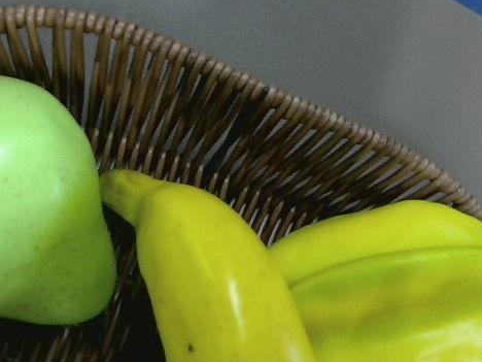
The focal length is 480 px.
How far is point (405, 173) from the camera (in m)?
0.180
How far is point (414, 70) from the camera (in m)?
0.224
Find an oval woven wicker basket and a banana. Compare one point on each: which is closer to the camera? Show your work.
Oval woven wicker basket: pixel (162, 109), depth ≈ 18.1 cm
Banana: pixel (237, 349), depth ≈ 12.0 cm
Compare the depths: 12.0 < 18.1
Closer: banana
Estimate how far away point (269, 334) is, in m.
0.123
